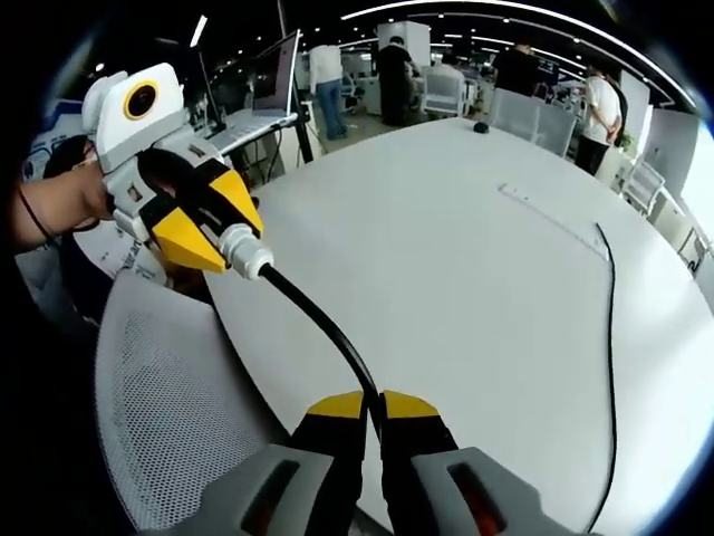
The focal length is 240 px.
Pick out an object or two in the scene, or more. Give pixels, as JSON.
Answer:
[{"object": "cable", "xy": [327, 323]}]

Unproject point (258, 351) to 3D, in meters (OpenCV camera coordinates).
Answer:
(-0.133, 0.091, 0.261)

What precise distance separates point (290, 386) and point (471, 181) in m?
0.529

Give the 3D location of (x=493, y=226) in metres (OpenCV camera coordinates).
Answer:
(0.227, -0.091, 0.369)

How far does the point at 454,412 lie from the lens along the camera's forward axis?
20.0cm

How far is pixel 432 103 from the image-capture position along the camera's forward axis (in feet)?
6.991

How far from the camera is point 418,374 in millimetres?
231

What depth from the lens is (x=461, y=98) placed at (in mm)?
1963

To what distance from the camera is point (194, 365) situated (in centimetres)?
21.3

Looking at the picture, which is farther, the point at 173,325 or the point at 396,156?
the point at 396,156

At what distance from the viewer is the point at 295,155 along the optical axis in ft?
5.700

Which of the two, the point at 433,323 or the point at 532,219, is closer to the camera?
the point at 433,323

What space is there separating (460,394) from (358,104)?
15.175 feet

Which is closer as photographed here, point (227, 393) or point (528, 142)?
point (227, 393)

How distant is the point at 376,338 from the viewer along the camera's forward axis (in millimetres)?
263

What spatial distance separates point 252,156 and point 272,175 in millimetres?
565

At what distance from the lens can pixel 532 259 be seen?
1.032 ft

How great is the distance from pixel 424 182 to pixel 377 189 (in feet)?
0.347
